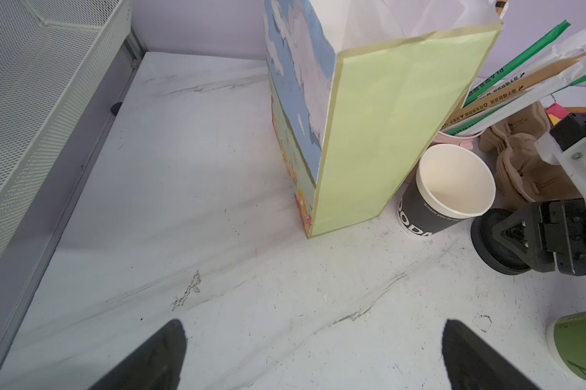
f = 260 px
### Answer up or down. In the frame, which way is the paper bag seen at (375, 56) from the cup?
Up.

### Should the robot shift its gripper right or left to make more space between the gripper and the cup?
Left.

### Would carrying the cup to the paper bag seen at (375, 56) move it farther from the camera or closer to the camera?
Closer.

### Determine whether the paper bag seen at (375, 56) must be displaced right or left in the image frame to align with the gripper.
Left.

